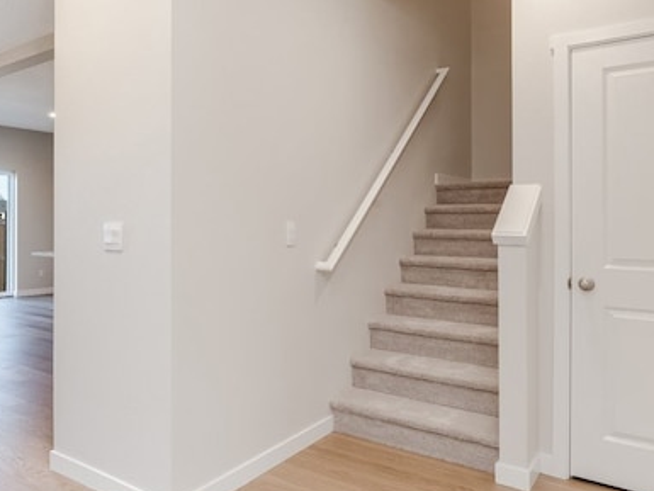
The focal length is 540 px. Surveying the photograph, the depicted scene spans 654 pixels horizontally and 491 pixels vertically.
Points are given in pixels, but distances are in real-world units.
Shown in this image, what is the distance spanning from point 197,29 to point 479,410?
230 centimetres

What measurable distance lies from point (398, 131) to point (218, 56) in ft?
6.16

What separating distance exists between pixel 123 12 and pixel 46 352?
3584 millimetres

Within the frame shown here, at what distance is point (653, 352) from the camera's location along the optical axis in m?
2.51

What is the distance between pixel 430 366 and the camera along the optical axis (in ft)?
10.4

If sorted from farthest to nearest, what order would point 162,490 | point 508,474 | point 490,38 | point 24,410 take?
point 490,38 → point 24,410 → point 508,474 → point 162,490

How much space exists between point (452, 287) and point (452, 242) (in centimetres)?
46

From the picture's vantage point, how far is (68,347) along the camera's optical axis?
2.36 meters

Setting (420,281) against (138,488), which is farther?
(420,281)

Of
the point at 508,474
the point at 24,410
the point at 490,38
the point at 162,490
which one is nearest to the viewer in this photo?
the point at 162,490

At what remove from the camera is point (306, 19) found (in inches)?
110

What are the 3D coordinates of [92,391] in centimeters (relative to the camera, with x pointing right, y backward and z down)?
(-104, -229, 65)

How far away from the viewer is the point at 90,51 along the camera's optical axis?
7.28 feet

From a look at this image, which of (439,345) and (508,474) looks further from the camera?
(439,345)

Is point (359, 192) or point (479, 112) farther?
point (479, 112)

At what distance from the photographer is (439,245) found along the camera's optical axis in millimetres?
4010

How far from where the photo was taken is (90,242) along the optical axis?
226cm

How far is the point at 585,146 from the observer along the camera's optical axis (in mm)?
2584

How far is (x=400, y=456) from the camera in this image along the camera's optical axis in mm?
2828

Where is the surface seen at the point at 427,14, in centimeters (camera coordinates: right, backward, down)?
(76, -428, -181)

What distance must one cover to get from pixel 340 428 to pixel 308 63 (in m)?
2.00

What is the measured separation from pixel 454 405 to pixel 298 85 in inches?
73.3

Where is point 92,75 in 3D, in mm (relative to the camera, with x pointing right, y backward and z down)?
(-1032, -2218, -749)
